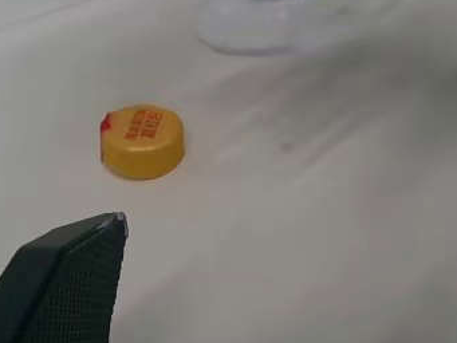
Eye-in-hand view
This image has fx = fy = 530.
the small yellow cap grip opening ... 2.9 cm.
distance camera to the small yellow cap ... 18.6 cm.
